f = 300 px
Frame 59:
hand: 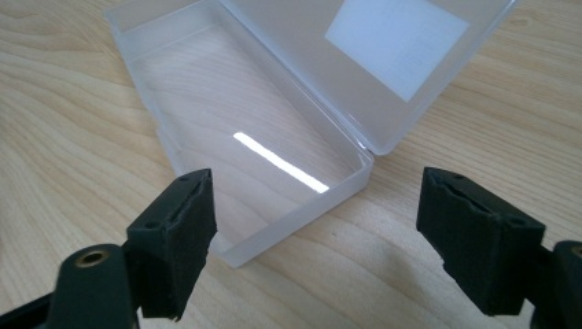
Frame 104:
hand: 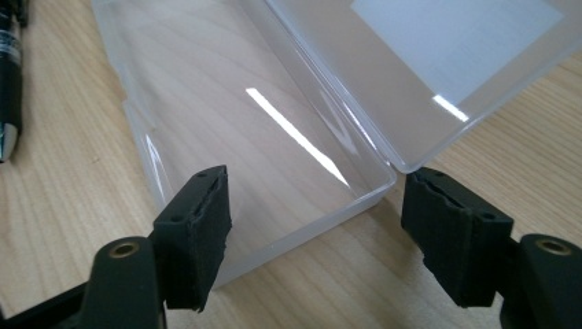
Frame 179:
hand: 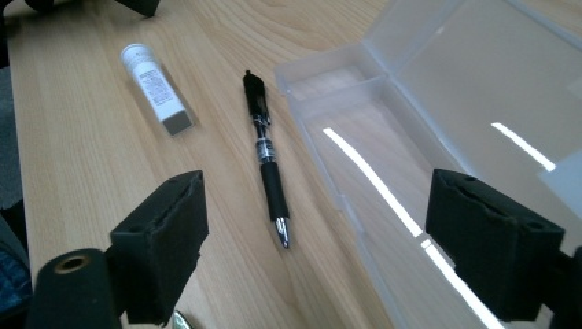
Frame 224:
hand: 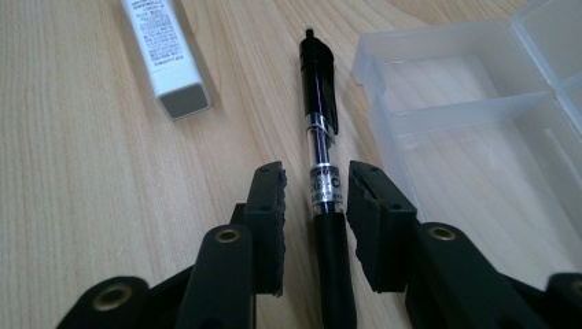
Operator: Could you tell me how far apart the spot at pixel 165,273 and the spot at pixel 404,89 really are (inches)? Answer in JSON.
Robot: {"result_in": 5}
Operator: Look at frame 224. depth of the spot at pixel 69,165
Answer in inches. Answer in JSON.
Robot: {"result_in": 5}
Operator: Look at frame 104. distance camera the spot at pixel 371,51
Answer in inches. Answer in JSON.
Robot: {"result_in": 6}
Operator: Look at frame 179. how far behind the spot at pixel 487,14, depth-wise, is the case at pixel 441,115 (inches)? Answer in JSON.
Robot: {"result_in": 1}
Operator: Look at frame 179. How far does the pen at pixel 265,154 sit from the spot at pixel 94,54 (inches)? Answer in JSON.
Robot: {"result_in": 9}
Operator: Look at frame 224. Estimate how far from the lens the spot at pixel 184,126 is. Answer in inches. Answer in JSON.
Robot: {"result_in": 5}
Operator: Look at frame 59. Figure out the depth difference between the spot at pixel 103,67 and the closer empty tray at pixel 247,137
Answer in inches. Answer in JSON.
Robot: {"result_in": 2}
